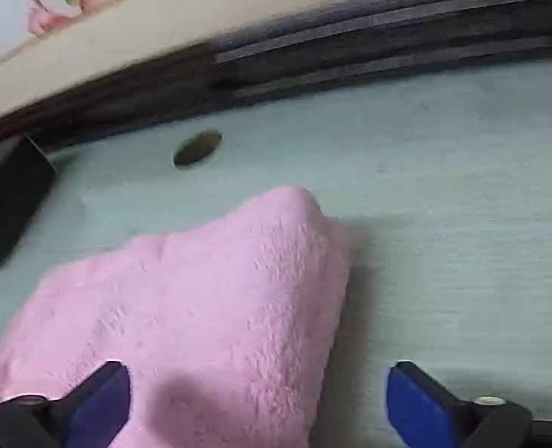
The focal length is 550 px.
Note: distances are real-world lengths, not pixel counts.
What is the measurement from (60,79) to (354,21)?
0.797 feet

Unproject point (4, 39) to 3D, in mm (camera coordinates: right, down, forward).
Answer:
(-223, -155, 406)

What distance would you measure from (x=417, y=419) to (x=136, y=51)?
323 mm

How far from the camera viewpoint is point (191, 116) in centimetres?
37.8

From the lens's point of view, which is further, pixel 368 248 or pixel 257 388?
pixel 368 248

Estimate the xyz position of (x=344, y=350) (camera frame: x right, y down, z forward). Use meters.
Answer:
(0.025, 0.045, 0.197)

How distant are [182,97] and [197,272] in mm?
207

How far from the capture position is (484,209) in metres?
0.21

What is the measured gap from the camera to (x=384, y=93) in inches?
11.72

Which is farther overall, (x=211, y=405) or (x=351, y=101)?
(x=351, y=101)

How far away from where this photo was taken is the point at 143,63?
363 mm

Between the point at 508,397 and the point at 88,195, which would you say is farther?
the point at 88,195

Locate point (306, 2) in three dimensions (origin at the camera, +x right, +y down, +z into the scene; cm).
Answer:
(1.7, -12.3, 29.5)

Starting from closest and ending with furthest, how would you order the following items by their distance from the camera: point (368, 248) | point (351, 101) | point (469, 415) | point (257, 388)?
point (469, 415) → point (257, 388) → point (368, 248) → point (351, 101)

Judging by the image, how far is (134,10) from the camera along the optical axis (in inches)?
13.55

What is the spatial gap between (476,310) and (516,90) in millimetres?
128

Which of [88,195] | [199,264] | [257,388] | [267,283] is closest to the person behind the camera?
[257,388]

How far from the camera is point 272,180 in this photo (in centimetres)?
28.9

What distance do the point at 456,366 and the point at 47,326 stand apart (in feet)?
0.52

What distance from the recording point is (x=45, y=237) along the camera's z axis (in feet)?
1.19

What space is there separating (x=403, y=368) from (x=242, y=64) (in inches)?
9.71

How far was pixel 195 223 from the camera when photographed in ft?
0.96

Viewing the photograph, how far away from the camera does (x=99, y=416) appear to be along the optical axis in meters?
0.11
